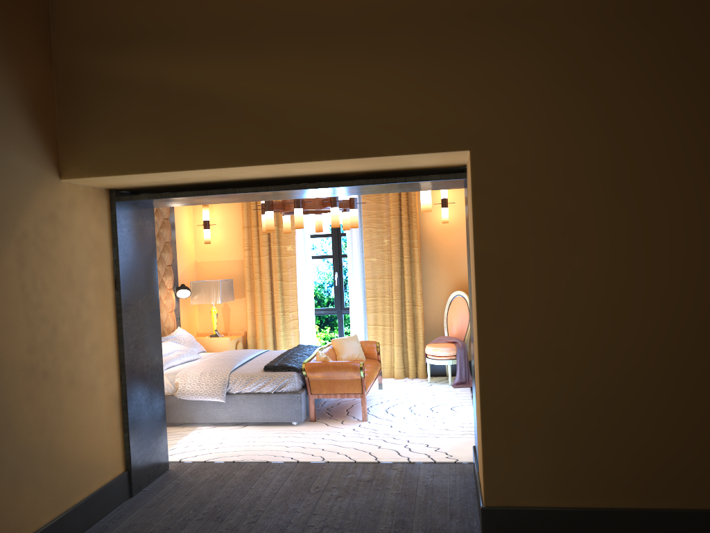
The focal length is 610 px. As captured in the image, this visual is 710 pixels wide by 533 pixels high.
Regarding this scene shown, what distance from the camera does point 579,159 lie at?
3330 millimetres

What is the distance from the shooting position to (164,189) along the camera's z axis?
14.6 ft

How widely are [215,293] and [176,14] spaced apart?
474 cm

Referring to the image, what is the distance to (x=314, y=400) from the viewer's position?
245 inches

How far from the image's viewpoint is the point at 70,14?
3.74 metres

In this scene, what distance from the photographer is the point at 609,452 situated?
11.1 feet

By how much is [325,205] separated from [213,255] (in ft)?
9.85

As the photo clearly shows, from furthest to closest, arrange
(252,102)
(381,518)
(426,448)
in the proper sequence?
(426,448), (381,518), (252,102)

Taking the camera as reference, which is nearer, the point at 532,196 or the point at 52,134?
the point at 532,196

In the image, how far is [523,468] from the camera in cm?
344

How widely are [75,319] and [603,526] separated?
3354mm

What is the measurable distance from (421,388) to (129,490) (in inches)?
156

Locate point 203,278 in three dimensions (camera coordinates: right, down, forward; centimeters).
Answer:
(-215, -1, 872)

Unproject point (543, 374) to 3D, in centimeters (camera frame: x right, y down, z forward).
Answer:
(104, 53, 341)

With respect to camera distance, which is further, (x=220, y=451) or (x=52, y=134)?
(x=220, y=451)

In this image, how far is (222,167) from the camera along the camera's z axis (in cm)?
363

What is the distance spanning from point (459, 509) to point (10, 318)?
2889 millimetres

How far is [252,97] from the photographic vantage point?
3.59 meters

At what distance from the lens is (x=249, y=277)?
8.45 metres

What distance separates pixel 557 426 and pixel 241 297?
5939mm

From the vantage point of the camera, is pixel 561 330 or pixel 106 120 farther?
pixel 106 120

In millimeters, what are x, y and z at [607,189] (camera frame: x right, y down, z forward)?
(1360, -487, 3316)

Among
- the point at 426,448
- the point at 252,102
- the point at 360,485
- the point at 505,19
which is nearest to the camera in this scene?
the point at 505,19
